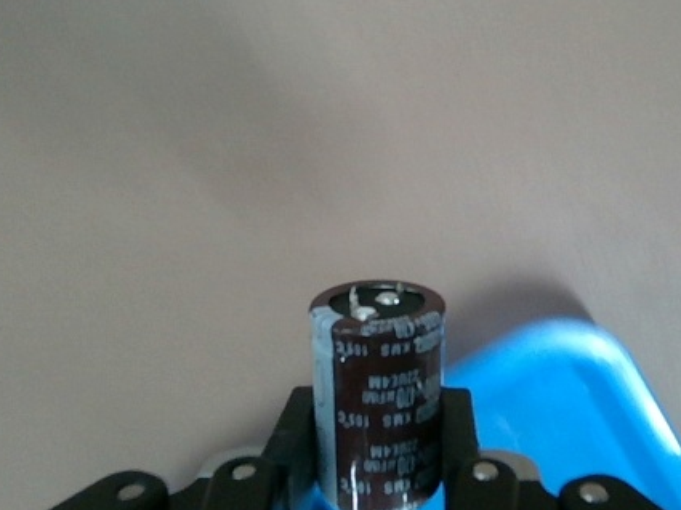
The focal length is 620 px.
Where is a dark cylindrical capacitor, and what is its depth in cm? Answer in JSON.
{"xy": [375, 396], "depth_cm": 13.3}
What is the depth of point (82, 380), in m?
0.284
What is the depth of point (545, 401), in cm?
28.6
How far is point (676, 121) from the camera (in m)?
0.267
